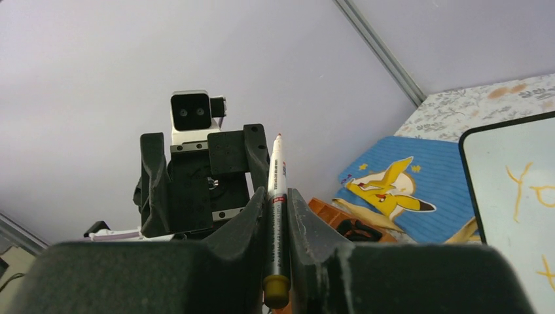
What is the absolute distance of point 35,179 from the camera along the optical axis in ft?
2.227

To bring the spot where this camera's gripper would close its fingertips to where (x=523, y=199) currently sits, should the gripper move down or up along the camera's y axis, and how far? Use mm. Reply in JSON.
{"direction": "down", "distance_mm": 21}

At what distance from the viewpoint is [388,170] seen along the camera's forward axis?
2.355 ft

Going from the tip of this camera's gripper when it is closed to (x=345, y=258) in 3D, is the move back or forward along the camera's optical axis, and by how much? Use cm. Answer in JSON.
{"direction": "back", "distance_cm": 11.4}

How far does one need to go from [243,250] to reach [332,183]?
32.24 inches

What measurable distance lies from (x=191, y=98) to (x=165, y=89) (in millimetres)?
480

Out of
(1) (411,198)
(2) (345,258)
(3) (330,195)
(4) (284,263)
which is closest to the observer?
(2) (345,258)

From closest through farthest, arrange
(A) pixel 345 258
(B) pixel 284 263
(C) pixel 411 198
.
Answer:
1. (A) pixel 345 258
2. (B) pixel 284 263
3. (C) pixel 411 198

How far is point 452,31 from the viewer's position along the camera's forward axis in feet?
2.135

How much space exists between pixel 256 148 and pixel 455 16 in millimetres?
615

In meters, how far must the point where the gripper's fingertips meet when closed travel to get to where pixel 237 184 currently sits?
0.148

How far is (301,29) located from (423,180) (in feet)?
1.722

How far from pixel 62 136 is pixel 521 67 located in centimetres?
106.5

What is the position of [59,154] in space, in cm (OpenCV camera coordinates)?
(-54.1, -1.5, 68.7)

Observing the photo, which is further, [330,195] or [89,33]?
[330,195]

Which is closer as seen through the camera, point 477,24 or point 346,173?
point 477,24

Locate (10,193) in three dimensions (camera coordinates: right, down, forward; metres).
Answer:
(-0.645, 0.079, 0.669)

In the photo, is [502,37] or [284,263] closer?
[284,263]

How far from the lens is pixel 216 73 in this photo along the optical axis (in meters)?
0.756

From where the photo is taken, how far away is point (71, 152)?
693 millimetres

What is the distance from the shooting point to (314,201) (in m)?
0.804

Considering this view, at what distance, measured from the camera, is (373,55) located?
86.9 cm

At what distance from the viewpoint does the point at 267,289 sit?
0.092m

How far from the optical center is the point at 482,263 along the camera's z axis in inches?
1.28

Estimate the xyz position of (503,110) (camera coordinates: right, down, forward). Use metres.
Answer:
(0.466, -0.103, 0.584)

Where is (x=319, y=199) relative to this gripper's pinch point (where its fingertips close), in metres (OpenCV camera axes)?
(0.120, 0.100, 0.712)

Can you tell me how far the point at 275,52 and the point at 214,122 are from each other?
1.746 ft
